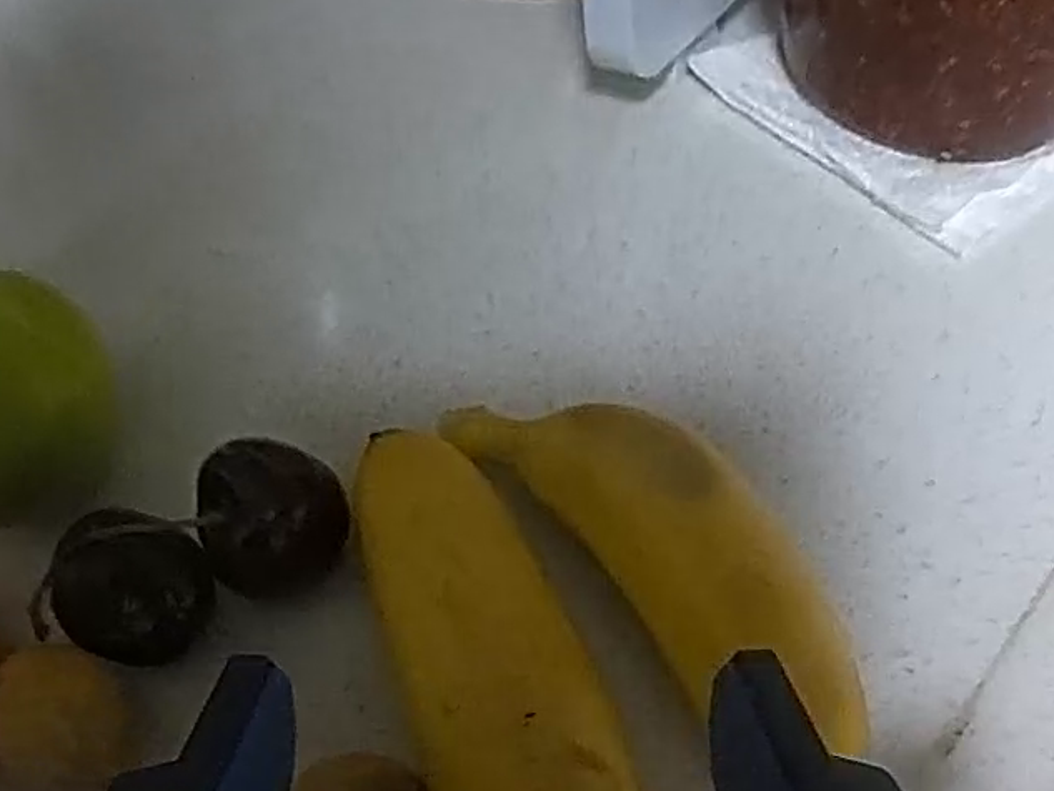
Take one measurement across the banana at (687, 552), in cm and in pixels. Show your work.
Physical size ≈ 2.6 cm
Edges: (631, 605), (753, 492)
Size in the image = √((753 − 631)² + (605 − 492)²) = 166 px
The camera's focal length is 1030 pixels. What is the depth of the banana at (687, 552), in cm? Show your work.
Depth = focal length × physical size ÷ size in the image = 1030 × 2.6 ÷ 166 = 16.1 cm
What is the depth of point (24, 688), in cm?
14.9
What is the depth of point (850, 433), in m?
0.192
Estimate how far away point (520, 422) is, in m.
0.183
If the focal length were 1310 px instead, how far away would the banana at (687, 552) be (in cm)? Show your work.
Depth = focal length × physical size ÷ size in the image = 1310 × 2.6 ÷ 166 = 20.5 cm
